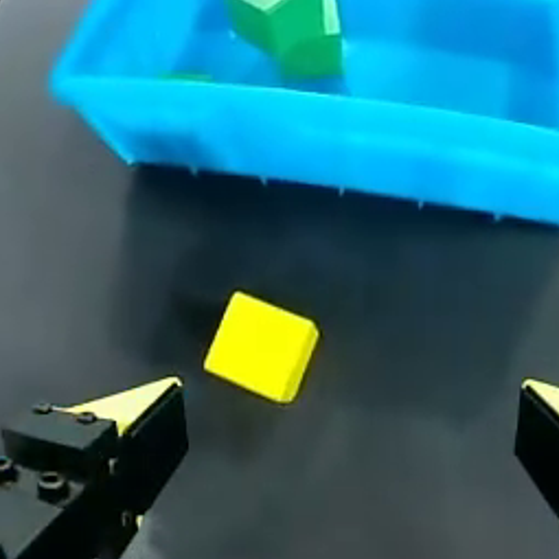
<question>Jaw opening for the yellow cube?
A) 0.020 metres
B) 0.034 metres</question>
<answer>B</answer>
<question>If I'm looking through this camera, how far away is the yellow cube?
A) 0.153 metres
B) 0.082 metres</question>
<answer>A</answer>
